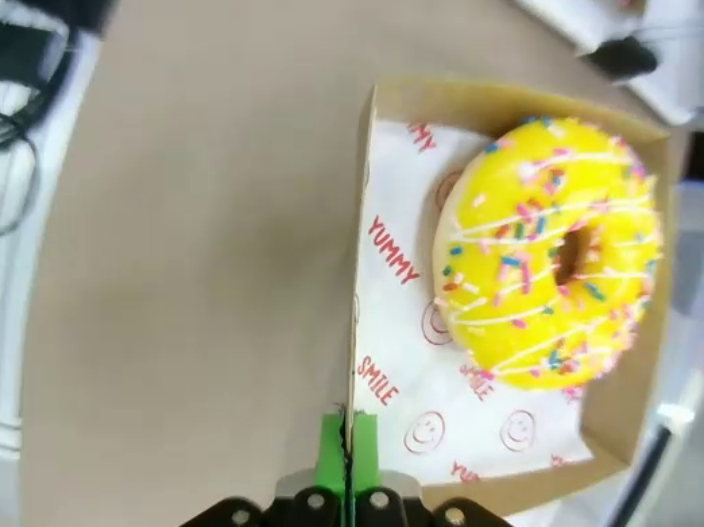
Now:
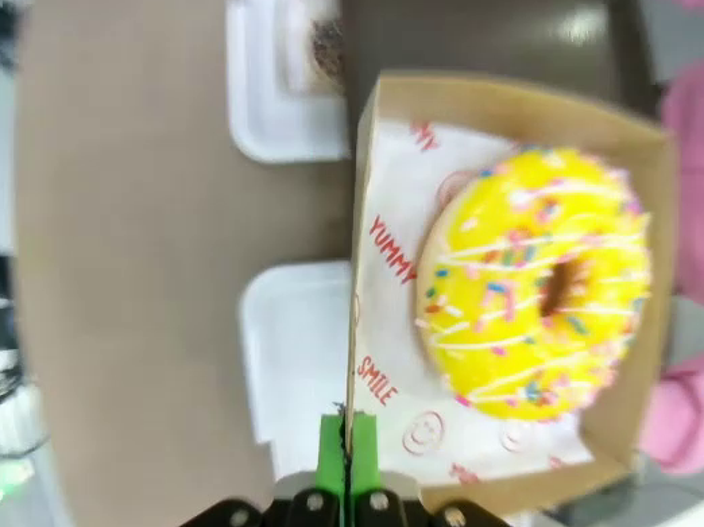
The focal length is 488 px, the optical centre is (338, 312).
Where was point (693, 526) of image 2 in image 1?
out of view
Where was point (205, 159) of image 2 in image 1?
out of view
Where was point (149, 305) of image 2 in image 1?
[315, 68]
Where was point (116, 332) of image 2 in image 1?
[253, 80]
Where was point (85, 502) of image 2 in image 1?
[73, 316]
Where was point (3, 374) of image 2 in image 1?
[2, 118]
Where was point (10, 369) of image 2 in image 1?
[13, 114]
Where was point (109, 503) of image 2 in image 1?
[112, 329]
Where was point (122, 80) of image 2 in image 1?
out of view
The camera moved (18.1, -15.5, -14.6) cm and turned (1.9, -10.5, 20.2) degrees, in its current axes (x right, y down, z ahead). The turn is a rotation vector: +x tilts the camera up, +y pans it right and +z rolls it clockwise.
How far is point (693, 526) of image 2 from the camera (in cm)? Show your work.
Same point in image 1: out of view, so can't triangulate
Depth ~ 75.1 cm
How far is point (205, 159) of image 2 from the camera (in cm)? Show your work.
Same point in image 1: out of view, so can't triangulate
Depth ~ 47.5 cm
